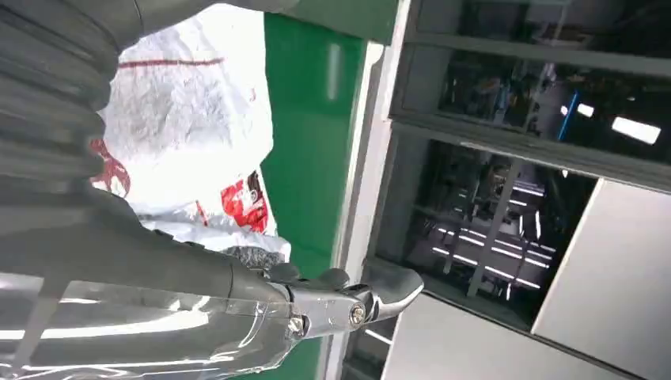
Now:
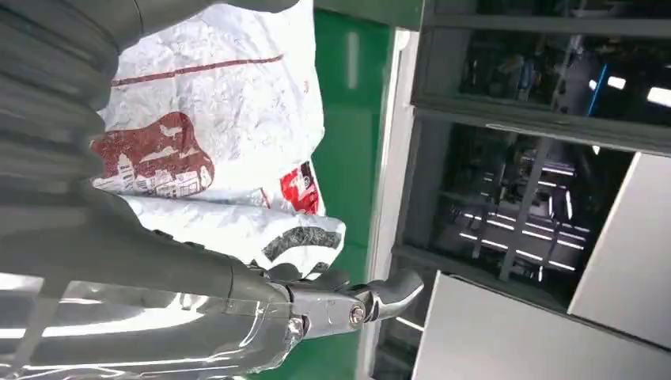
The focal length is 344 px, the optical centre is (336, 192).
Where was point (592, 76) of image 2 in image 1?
[563, 103]
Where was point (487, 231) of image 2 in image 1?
[459, 247]
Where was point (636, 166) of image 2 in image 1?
[599, 192]
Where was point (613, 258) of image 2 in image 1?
[576, 280]
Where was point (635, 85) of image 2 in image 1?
[602, 114]
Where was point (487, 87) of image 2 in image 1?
[465, 106]
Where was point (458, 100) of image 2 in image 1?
[436, 117]
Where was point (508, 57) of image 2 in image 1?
[486, 78]
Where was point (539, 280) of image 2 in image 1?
[506, 298]
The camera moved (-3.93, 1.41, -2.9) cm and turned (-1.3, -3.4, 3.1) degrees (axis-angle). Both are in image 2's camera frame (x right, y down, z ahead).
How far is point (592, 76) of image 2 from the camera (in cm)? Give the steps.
In image 1: (563, 103)
Lens distortion: small
Corrected for the turn = (563, 103) rotated by (1.3, 3.4, -3.1) degrees = (589, 77)
Shift in x = 589 − 592 = -3 px, too small to triangulate
Depth by eye ≈ 210.9 cm
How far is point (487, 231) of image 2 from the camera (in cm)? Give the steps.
In image 1: (459, 247)
Lens distortion: small
Corrected for the turn = (459, 247) rotated by (1.3, 3.4, -3.1) degrees = (485, 233)
Shift in x = 485 − 487 = -2 px, too small to triangulate
Depth by eye ≈ 265.0 cm
